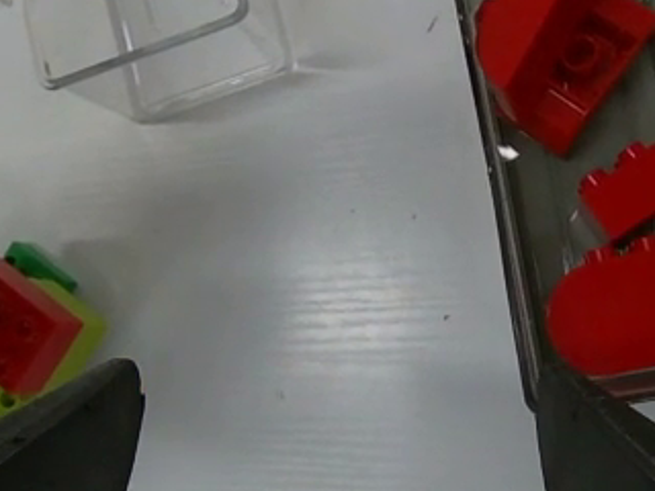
How far in front of the end effector tip, along its axis, is the dark red lego at <623, 197>?
Options: 113 mm | 35 mm | 63 mm
113 mm

Which way should I jog the tool to line it up with the dark red lego at <623, 197>, left or right?
Options: right | left
right

